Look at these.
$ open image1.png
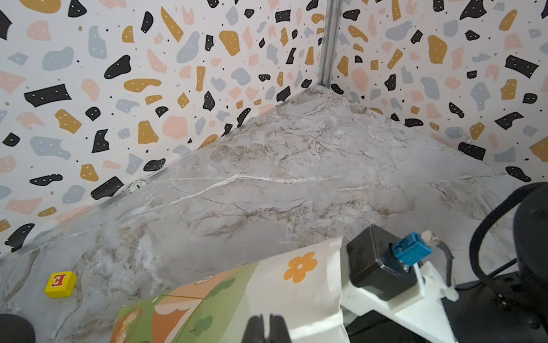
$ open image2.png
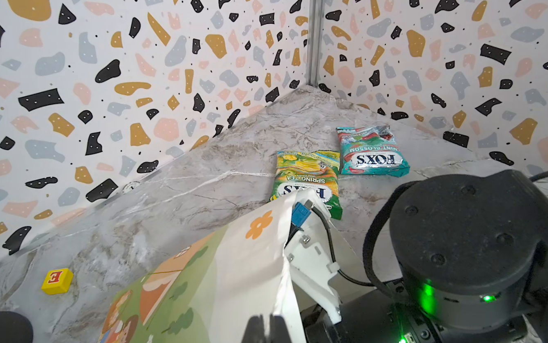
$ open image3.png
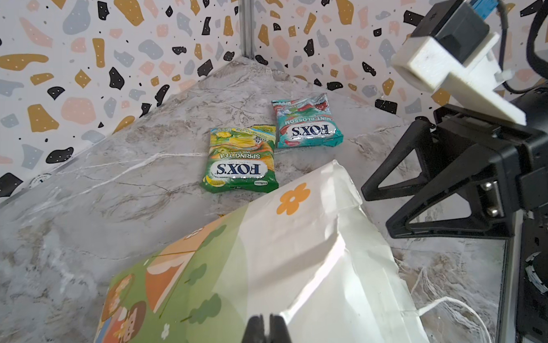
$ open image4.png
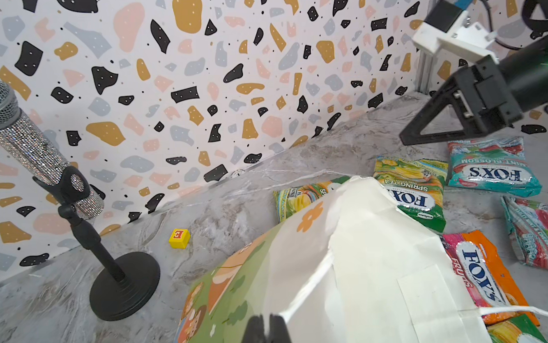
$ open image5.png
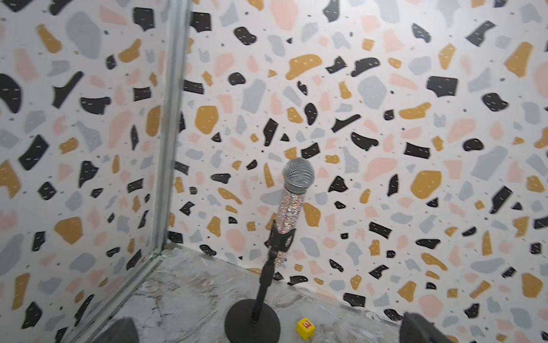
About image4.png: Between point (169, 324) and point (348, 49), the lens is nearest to point (169, 324).
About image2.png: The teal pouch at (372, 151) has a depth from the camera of 56.8 cm.
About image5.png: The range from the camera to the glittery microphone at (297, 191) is 43.8 cm.
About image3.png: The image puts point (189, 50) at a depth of 68.9 cm.
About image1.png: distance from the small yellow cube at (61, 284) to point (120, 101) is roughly 28.7 cm
